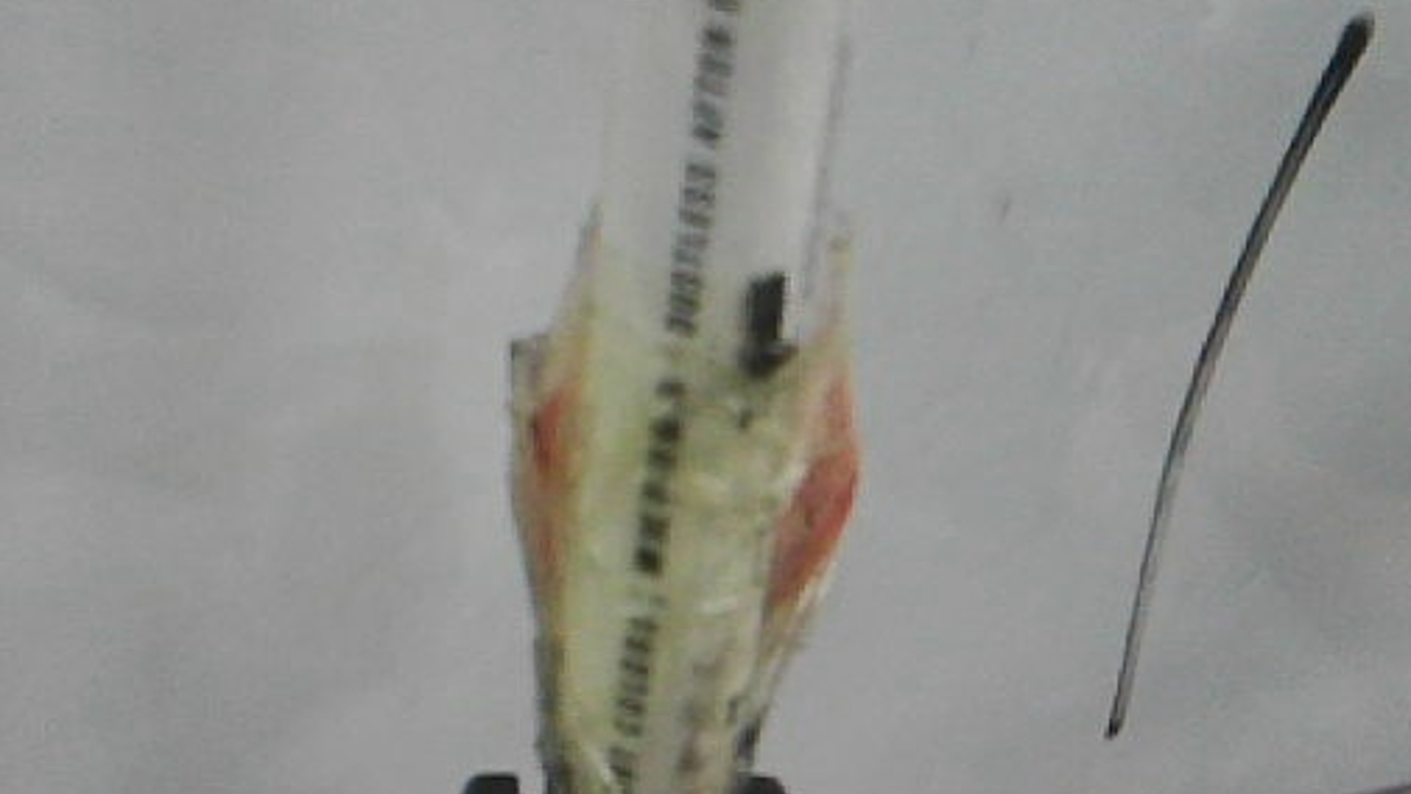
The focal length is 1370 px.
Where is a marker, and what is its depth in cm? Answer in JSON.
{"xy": [685, 406], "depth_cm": 7.6}
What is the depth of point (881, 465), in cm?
18.4
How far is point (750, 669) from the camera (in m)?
0.087
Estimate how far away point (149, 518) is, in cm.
14.0
